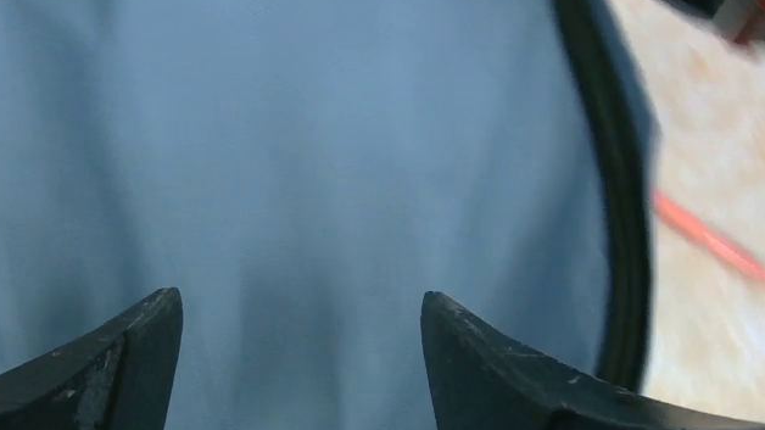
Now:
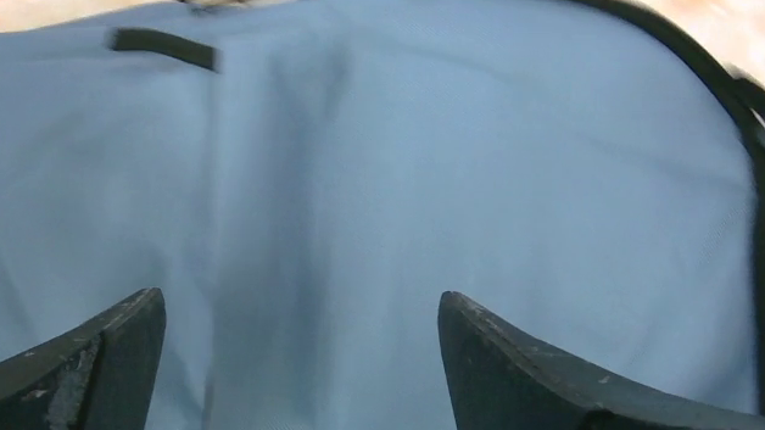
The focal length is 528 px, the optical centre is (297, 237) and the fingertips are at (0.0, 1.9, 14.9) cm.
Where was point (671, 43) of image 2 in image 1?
out of view
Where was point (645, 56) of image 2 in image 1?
out of view
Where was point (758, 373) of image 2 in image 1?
[602, 185]
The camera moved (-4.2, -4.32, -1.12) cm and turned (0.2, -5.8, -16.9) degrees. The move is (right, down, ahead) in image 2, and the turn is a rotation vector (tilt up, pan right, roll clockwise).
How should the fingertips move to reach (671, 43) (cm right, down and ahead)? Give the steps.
In image 1: out of view, so can't triangulate
Estimated depth ~ 22.2 cm
Right of the camera ~ 16.0 cm
Down from the camera ~ -8.3 cm
From the fingertips = (right, down, depth) - fingertips = (16.0, -8.3, 22.2) - (0.0, 1.9, 14.9) = (16.0, -10.2, 7.3) cm
Would the fingertips close on that exact spot? no
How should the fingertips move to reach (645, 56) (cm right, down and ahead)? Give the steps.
In image 1: out of view, so can't triangulate
Estimated depth ~ 22.4 cm
Right of the camera ~ 15.0 cm
Down from the camera ~ -7.8 cm
From the fingertips = (right, down, depth) - fingertips = (15.0, -7.8, 22.4) - (0.0, 1.9, 14.9) = (15.0, -9.7, 7.5) cm
Would the fingertips close on that exact spot? no
